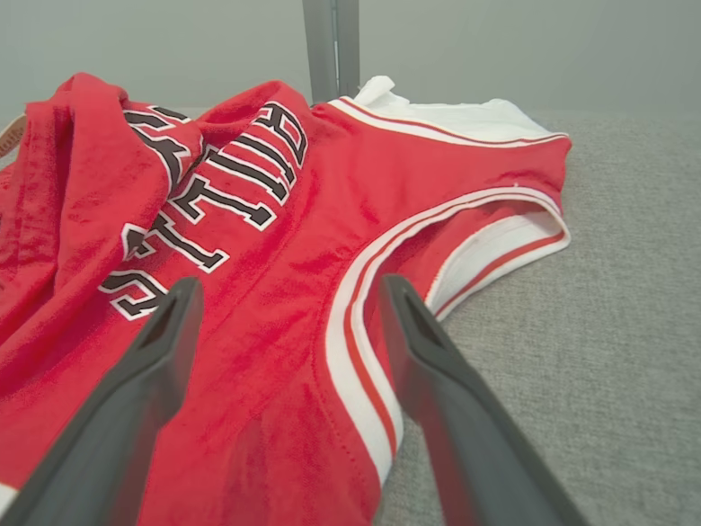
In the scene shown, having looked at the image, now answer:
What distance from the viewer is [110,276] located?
180 millimetres

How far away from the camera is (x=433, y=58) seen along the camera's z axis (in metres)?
0.56

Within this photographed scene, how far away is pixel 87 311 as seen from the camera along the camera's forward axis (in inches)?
6.70

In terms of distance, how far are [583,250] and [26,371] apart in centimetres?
23.7

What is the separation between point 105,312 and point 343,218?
0.12 m

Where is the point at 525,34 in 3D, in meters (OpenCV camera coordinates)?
(0.194, -0.257, 0.527)

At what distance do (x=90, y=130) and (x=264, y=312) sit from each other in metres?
0.12

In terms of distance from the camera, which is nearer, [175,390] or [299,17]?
[175,390]

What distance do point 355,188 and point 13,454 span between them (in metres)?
0.18

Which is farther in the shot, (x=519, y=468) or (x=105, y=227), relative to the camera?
(x=105, y=227)

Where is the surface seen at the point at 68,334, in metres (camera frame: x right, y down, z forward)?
(-0.113, 0.030, 0.164)

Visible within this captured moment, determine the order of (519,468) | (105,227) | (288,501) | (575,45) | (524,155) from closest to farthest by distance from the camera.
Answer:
(519,468) → (288,501) → (105,227) → (524,155) → (575,45)

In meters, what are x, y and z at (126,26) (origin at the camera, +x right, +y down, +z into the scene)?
(-0.317, -0.339, 0.580)

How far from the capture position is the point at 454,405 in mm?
78

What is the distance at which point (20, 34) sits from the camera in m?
0.61

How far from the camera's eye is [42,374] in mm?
156

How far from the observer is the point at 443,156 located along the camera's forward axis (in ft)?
0.79

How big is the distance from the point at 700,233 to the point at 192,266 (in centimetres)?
22.7

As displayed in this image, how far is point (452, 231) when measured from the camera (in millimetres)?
193

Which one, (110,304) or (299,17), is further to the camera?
(299,17)

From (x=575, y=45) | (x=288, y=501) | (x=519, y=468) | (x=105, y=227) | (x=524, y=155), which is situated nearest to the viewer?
(x=519, y=468)

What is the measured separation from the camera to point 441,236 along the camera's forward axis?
0.19 m

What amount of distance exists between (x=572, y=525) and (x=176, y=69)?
0.70 meters
